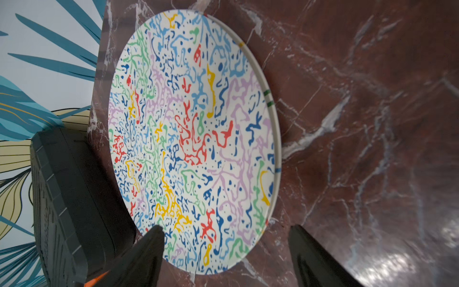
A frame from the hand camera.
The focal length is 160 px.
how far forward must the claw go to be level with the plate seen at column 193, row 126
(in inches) About 3.5 inches.
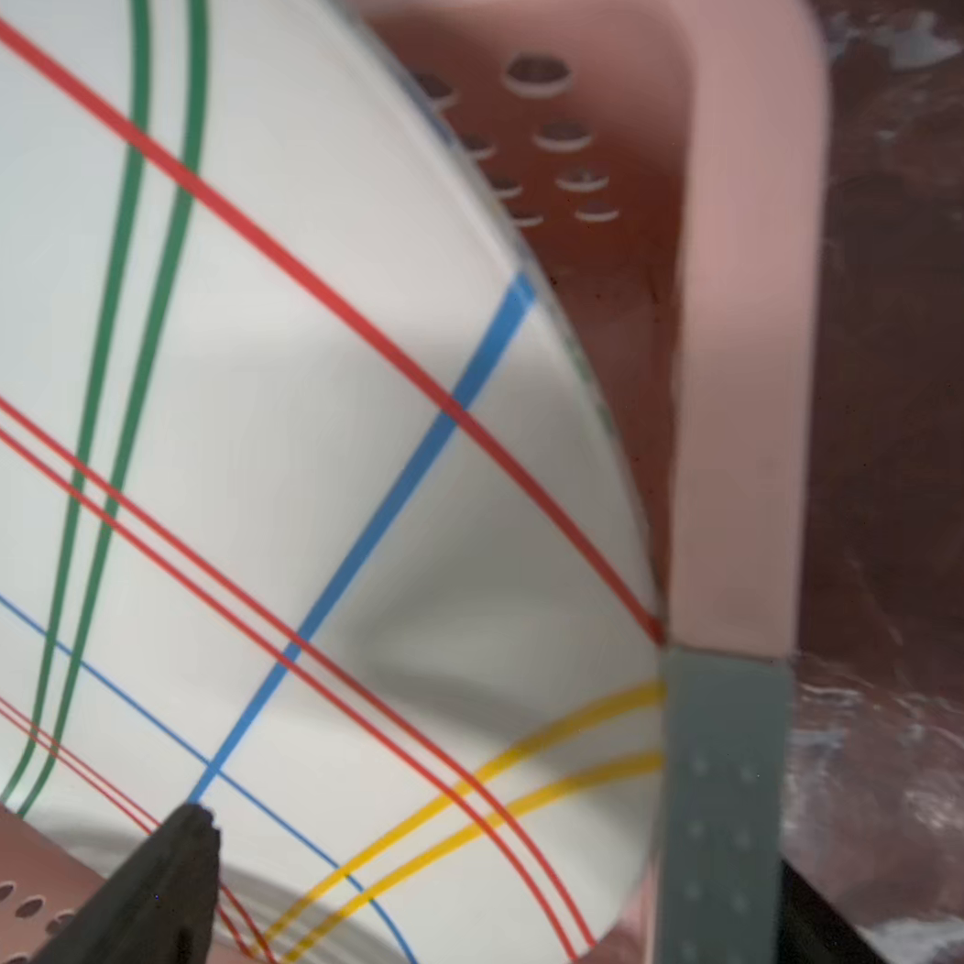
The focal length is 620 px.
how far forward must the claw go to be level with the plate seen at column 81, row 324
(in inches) About 0.9 inches.
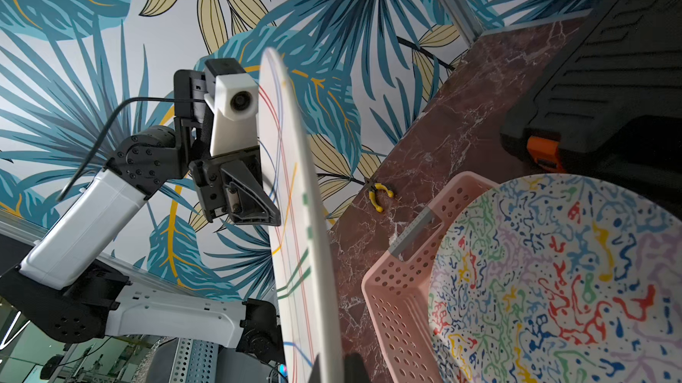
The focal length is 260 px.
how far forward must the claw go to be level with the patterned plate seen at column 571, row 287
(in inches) About 4.1 inches.
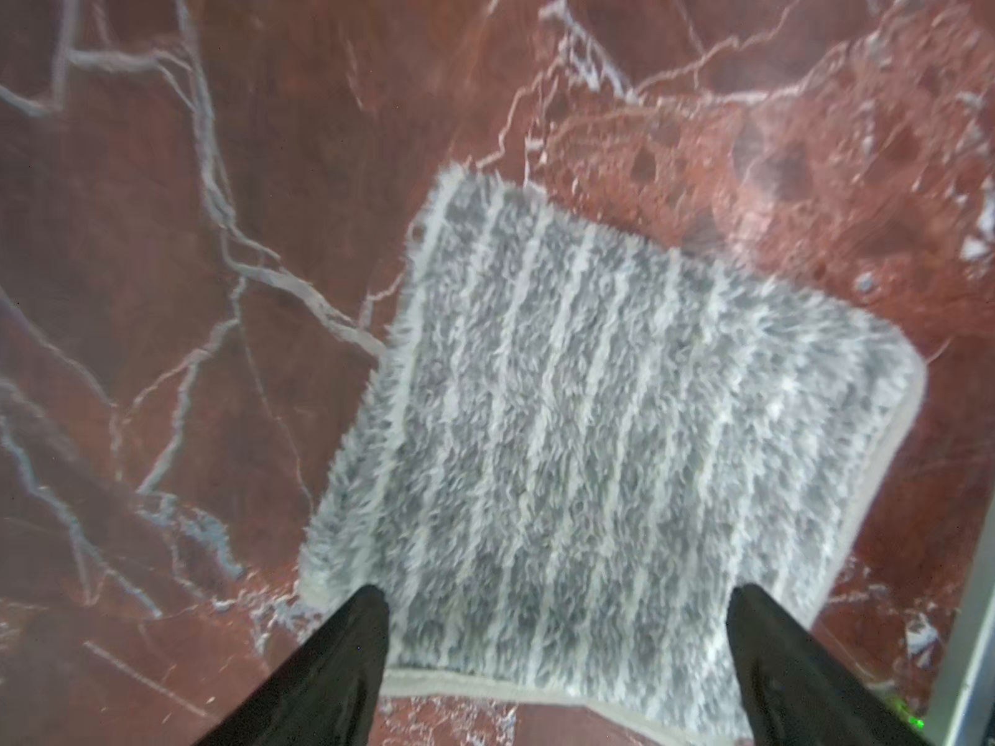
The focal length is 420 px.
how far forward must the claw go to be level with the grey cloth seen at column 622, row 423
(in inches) About 1.4 inches.
